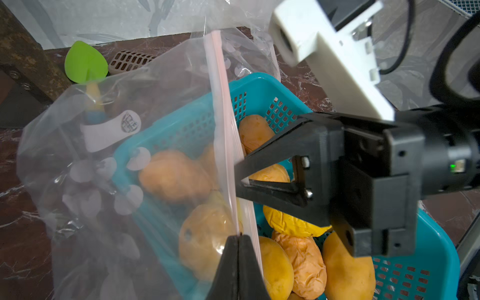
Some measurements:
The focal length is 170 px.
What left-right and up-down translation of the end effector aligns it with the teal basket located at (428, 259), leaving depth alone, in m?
right 0.233 meters; down 0.118 meters
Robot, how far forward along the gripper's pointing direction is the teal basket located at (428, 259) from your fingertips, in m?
0.064 meters
